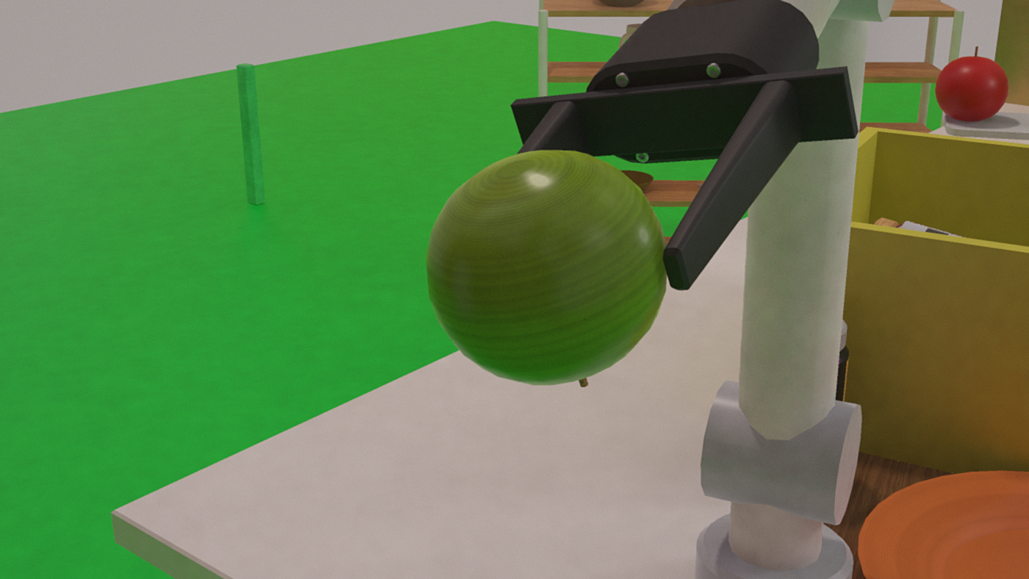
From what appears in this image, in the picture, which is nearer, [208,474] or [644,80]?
[644,80]

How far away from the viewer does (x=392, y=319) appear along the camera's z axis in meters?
2.891

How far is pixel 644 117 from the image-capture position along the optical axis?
17.09 inches

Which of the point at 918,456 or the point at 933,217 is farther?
the point at 933,217

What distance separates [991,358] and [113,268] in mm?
2742

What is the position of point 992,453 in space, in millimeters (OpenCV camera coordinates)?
(332, 114, 864)

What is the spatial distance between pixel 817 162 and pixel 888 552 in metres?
0.280

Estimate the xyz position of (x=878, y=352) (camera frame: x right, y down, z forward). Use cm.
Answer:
(25.8, 4.4, 88.1)

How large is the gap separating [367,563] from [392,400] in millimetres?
233

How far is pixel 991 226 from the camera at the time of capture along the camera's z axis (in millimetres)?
1097

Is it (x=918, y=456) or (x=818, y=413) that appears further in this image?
(x=918, y=456)

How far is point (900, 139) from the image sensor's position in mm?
1112

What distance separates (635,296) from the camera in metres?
0.329

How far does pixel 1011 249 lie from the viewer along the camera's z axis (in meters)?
0.816

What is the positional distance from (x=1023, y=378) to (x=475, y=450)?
1.265ft

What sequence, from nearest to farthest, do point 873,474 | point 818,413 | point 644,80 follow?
point 644,80 < point 818,413 < point 873,474

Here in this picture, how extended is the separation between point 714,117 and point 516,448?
537 mm

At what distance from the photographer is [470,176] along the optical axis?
402.3 cm

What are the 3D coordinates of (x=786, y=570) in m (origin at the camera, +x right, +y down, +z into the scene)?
(0.155, 0.160, 0.708)

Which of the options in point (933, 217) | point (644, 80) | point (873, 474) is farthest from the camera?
point (933, 217)

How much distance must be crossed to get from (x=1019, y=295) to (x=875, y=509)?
0.172 meters

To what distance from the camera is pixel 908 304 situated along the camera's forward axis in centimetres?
85.9

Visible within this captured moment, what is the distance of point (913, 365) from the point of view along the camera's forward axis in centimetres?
87.1
